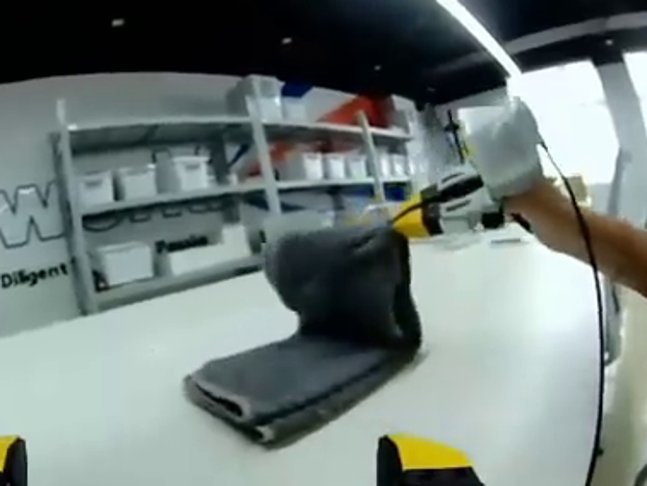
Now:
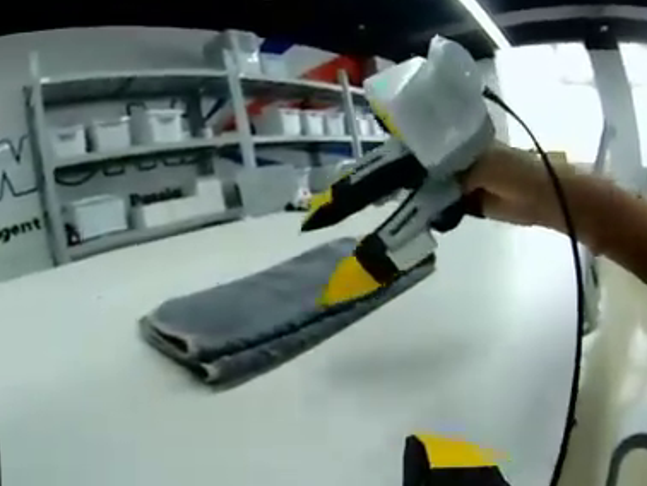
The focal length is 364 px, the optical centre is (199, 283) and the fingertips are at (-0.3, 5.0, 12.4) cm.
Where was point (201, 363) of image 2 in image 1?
[255, 426]
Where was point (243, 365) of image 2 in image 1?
[294, 425]
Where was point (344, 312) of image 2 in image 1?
[384, 368]
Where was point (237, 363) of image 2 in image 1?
[288, 424]
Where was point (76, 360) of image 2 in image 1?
[122, 418]
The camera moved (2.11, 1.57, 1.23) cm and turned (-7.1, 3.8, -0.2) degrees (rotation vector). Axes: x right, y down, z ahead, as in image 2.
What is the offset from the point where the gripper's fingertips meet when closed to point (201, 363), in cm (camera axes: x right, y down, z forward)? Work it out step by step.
Match in image 1: (255, 426)
Lens distortion: too large to triangulate
Depth ≈ 26.9 cm
Right of the camera = (x - centre x) · depth / focal length = (201 - 199) · 26.9 / 364 = 0.1 cm
Down from the camera = (y - centre y) · depth / focal length = (363 - 283) · 26.9 / 364 = 5.9 cm
Offset = (right, down, depth) - fingertips = (0.1, 5.9, 26.9) - (-0.3, 5.0, 12.4) = (0.4, 0.9, 14.5) cm
Between the fingers? no
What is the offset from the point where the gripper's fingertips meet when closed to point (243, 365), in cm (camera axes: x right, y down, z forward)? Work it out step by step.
Match in image 1: (294, 425)
Lens distortion: too large to triangulate
Depth ≈ 26.5 cm
Right of the camera ≈ 3.3 cm
Down from the camera ≈ 6.1 cm
Offset = (right, down, depth) - fingertips = (3.3, 6.1, 26.5) - (-0.3, 5.0, 12.4) = (3.6, 1.1, 14.1) cm
Between the fingers? no
